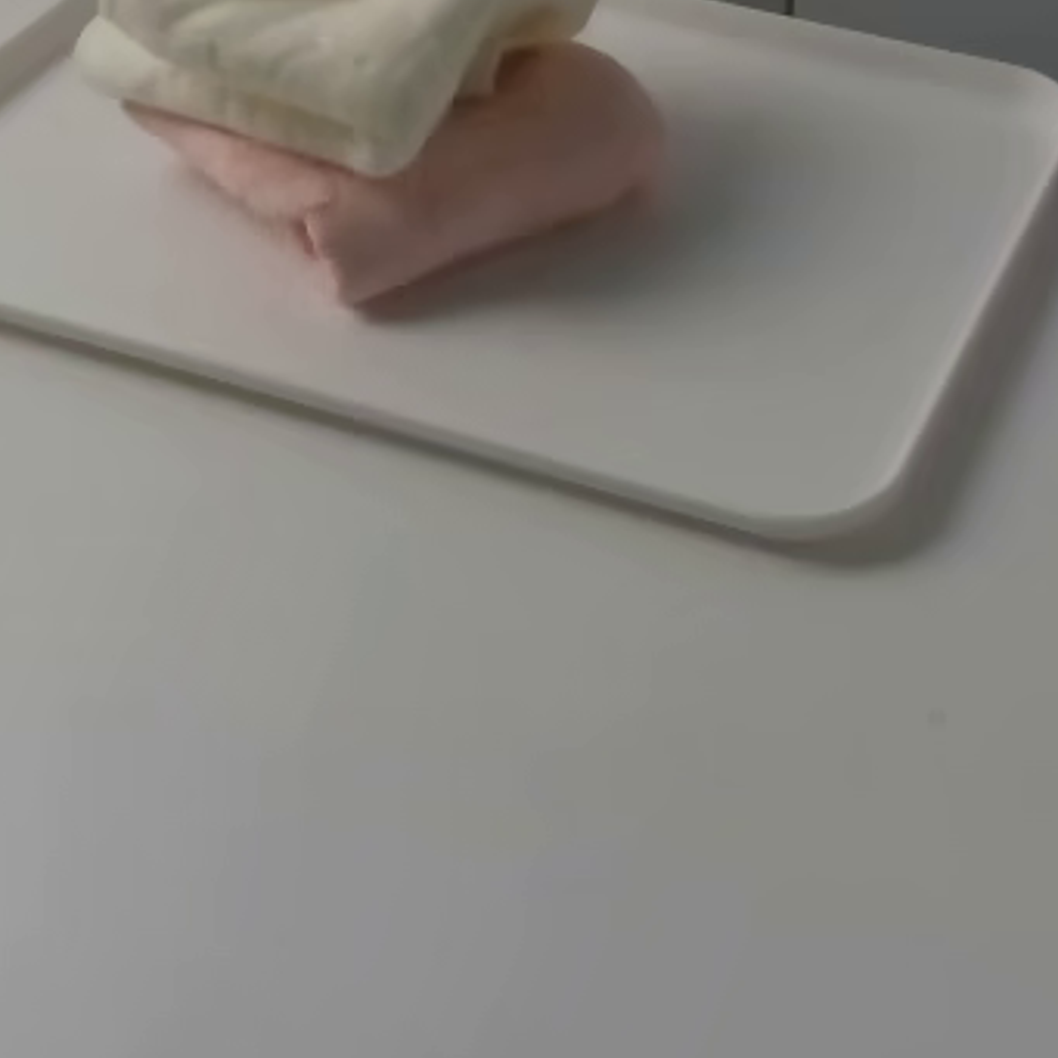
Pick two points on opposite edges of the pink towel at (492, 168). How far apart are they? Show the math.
Physical size ≈ 13.9 cm
Edge pixels: (242, 205), (663, 144)
Size in the image = √((663 - 242)² + (205 - 144)²) = 425 px
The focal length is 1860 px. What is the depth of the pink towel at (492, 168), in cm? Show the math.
Depth = focal length · physical size / size in the image = 1860 · 13.9 / 425 = 60.8 cm
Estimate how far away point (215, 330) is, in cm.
58.5
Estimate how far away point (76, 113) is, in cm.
66.3
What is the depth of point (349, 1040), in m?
0.416
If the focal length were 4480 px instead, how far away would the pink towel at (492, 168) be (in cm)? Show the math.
Depth = focal length · physical size / size in the image = 4480 · 13.9 / 425 = 146.5 cm
